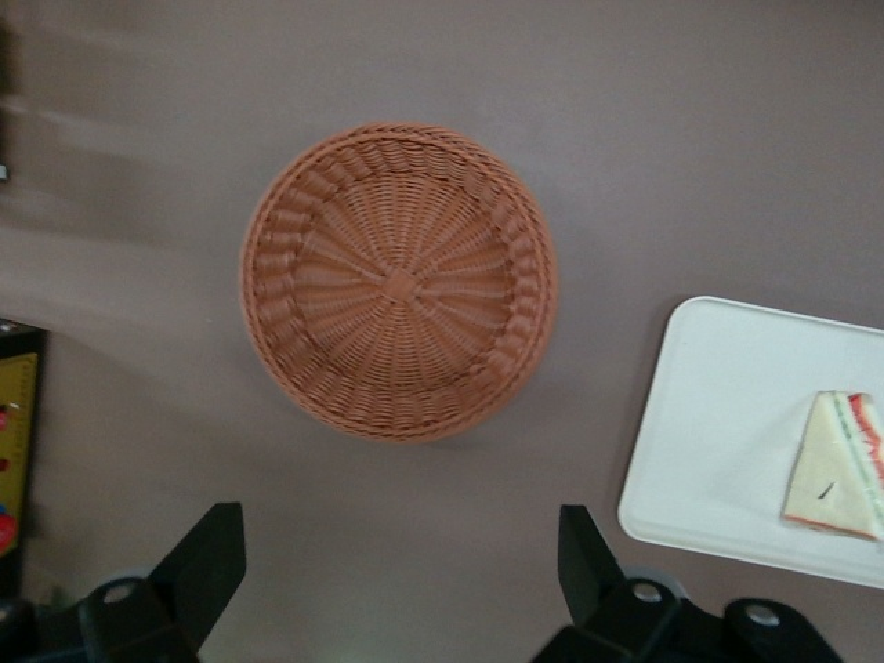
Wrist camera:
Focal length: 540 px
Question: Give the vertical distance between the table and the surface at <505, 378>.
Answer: It's 4.6 cm up.

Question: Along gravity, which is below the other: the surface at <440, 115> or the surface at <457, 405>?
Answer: It's the surface at <440, 115>.

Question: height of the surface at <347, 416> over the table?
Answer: It's 4.7 cm up.

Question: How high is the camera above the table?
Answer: The camera is at 54.3 cm.

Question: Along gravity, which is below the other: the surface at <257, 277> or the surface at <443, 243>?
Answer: The surface at <443, 243> is lower.

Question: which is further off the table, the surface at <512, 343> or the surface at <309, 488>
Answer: It's the surface at <512, 343>.

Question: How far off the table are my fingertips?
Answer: I'd estimate 39.1 cm.

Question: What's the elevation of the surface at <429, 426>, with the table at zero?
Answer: Its height is 5.0 cm.

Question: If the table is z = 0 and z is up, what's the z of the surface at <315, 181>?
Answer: Its height is 3.7 cm.

